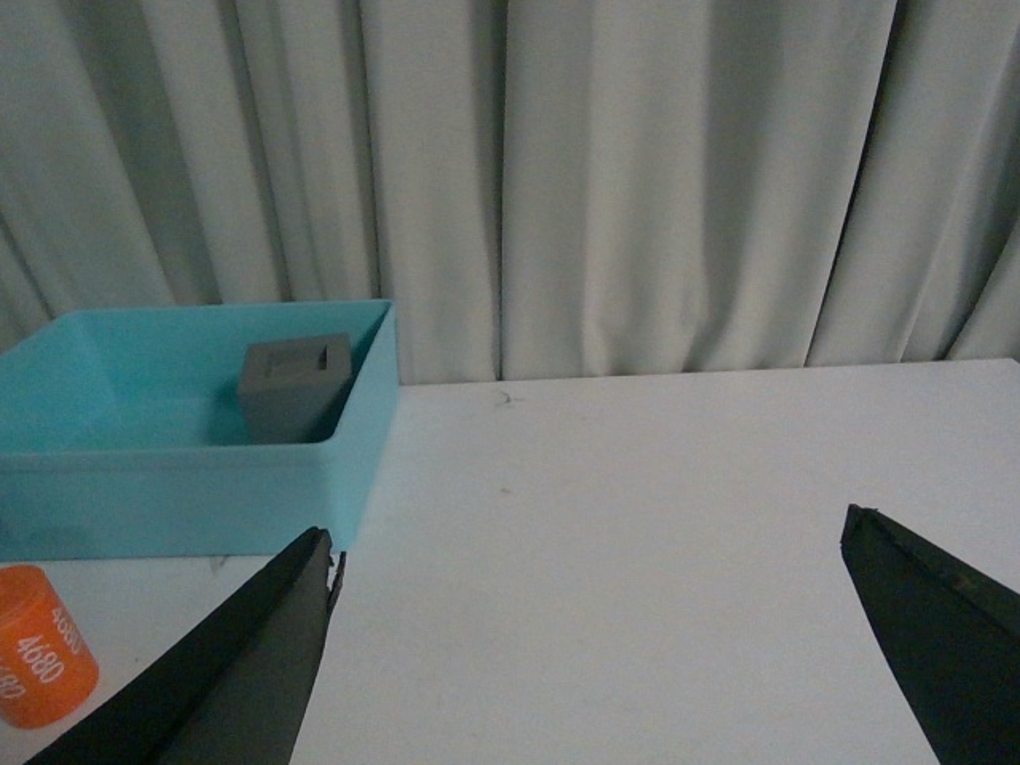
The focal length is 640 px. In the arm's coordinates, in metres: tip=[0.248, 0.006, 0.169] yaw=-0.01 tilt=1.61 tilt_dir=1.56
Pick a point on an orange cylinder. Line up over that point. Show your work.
Orange cylinder: pixel (40, 644)
Where the gripper would land: below the picture
Offset right in the picture ≈ -0.265 m
Offset up in the picture ≈ 0.151 m
Picture right, in the arm's axes = (cos(yaw), sin(yaw)) = (cos(-0.01), sin(-0.01)) = (1.000, -0.010)
Picture up, in the arm's axes = (-sin(yaw), cos(yaw)) = (0.010, 1.000)
Move = offset right × picture right + offset up × picture up = -0.265 × (1.000, -0.010) + 0.151 × (0.010, 1.000) = (-0.263, 0.154) m
Target = tip + move = (0.248, 0.006) + (-0.263, 0.154) = (-0.015, 0.160) m
Distance to move = √((-0.263)² + 0.154²) = 0.305 m
Already lined up (within 0.02 m)? 0.305 ≥ 0.02, so no
